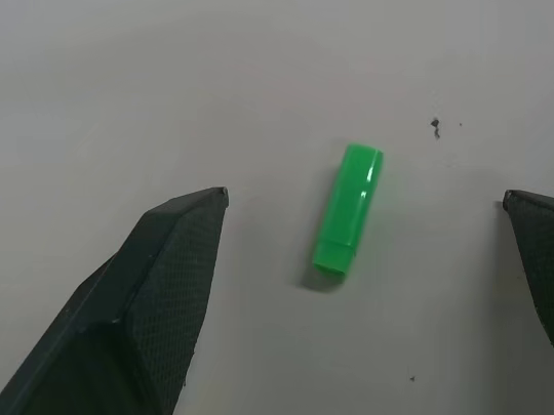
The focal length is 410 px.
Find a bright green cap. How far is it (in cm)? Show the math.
Location: (356, 179)
Edges: (327, 273), (366, 147)
Size in pixels = √((366 − 327)² + (273 − 147)²) = 132 px
True size ≈ 3.4 cm
Depth = focal length × true size / size in pixels = 410 × 3.4 / 132 = 10.6 cm
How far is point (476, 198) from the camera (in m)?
0.105
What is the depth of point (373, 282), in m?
0.097
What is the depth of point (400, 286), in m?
0.096
